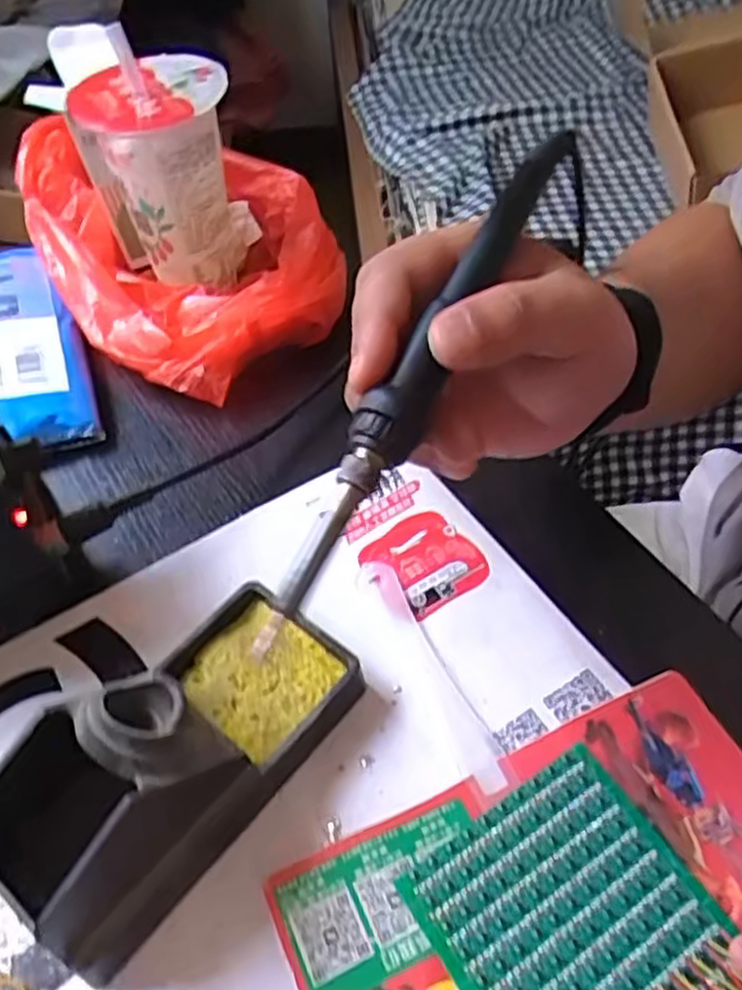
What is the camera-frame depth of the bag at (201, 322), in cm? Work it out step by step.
Opposite edges: (41, 260), (346, 260)
Physical size across the line of sight ≈ 20.9 cm
Apparent size = 346 - 41 = 305 px
Focal length ≈ 770 px
Depth = focal length * physical size / apparent size = 770 * 20.9 / 305 = 52.8 cm
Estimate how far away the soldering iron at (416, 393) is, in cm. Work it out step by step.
Opposite edges: (579, 167), (253, 649)
Physical size across the line of sight ≈ 18.0 cm
Apparent size = sqrt((579 - 253)^2 + (649 - 167)^2) = 582 px
Depth = focal length * physical size / apparent size = 770 * 18.0 / 582 = 23.8 cm
